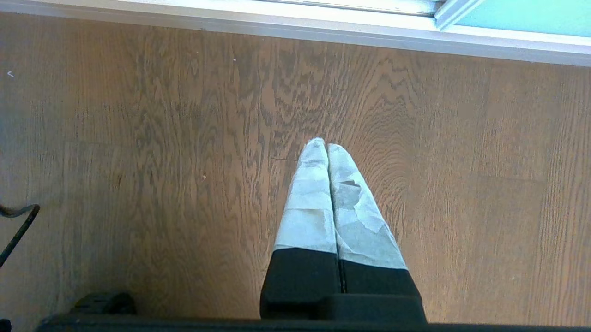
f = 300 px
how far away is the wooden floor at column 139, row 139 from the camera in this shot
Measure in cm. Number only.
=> 56.5
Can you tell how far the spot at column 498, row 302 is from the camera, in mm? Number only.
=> 615
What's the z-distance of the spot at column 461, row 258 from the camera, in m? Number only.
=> 0.604
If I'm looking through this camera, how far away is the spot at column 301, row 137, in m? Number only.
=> 0.569
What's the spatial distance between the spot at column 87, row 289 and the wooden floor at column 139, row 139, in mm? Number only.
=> 323
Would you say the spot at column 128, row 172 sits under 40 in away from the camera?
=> yes
